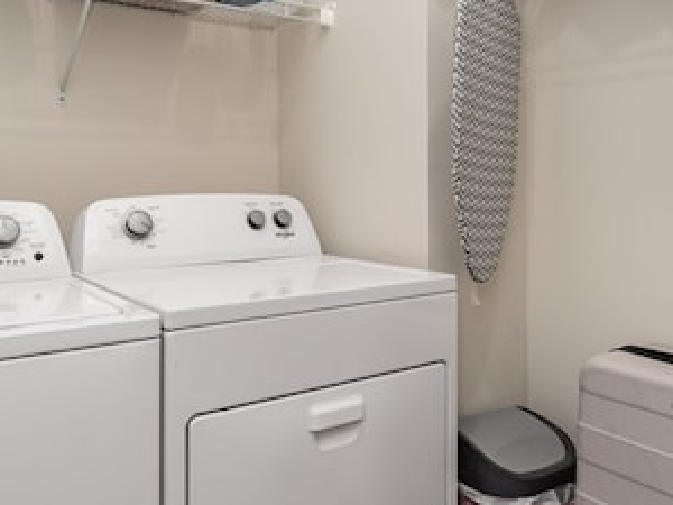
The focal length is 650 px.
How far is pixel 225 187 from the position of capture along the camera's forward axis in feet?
6.90

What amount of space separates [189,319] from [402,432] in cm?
57

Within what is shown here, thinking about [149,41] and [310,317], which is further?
[149,41]

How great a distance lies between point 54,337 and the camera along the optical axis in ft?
3.20

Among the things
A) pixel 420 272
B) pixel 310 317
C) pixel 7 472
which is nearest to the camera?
pixel 7 472

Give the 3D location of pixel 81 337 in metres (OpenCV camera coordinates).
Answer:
(-0.40, 0.13, 1.00)

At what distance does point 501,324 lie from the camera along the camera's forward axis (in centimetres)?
188

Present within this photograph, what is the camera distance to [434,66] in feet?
5.32

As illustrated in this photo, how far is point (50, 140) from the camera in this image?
174 centimetres

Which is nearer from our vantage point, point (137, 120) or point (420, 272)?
point (420, 272)

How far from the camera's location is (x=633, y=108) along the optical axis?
1639 millimetres

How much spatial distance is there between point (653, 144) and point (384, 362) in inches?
33.5

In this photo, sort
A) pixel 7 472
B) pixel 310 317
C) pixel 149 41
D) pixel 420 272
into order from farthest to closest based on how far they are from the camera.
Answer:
pixel 149 41 > pixel 420 272 > pixel 310 317 > pixel 7 472

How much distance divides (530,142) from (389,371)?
85 cm

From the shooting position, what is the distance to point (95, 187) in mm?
1834

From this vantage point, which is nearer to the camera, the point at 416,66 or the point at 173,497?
the point at 173,497

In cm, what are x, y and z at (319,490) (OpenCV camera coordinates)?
(-4, 44, 130)

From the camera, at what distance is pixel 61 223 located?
1.79m

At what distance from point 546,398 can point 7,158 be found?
1.62m

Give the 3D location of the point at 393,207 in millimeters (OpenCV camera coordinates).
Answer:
(147, -127, 1751)

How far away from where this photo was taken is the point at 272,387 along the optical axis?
1.22 metres

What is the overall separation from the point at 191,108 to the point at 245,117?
199mm

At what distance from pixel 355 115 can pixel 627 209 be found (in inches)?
29.2
